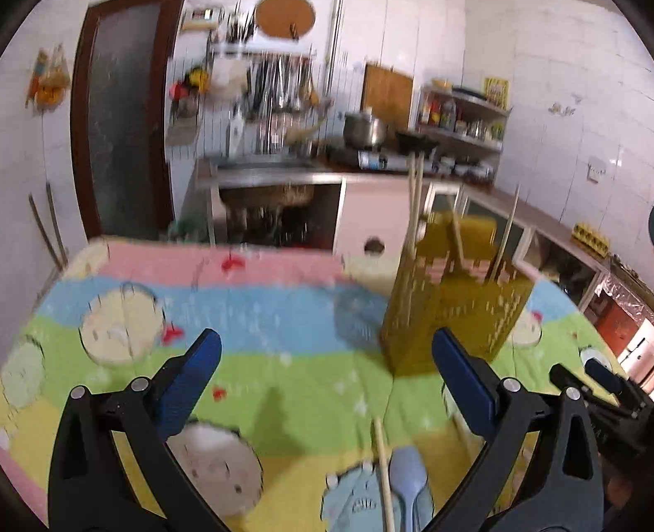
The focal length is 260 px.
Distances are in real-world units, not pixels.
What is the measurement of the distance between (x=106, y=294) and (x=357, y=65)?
1764 mm

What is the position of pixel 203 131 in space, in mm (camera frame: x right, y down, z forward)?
(-680, -736, 1161)

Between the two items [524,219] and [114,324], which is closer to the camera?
[114,324]

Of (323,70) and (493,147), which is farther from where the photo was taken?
(493,147)

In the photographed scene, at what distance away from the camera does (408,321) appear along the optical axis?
24.2cm

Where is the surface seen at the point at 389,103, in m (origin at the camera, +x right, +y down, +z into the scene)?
(0.447, -1.140, 1.518)

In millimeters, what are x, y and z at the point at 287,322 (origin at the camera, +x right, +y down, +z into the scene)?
(-49, 70, 311)

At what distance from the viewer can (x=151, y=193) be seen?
1.203m

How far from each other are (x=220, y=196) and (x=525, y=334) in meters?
1.154

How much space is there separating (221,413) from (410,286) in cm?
22.1

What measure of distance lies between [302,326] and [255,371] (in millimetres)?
84

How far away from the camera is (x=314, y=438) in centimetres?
19.5

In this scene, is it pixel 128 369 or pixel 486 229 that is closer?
pixel 128 369

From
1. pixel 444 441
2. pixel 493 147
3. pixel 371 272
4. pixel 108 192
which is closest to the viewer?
pixel 444 441

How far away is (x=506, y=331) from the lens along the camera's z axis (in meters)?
0.249

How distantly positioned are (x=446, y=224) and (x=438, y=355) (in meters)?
0.193

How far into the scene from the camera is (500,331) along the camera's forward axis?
247 millimetres

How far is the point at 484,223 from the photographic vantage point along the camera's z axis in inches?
10.50

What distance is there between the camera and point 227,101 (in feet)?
3.685

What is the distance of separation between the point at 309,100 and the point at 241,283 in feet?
4.345

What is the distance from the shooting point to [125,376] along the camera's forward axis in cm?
19.6

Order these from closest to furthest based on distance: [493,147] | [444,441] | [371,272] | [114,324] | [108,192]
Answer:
1. [444,441]
2. [114,324]
3. [371,272]
4. [108,192]
5. [493,147]

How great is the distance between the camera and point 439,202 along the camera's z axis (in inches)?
56.90
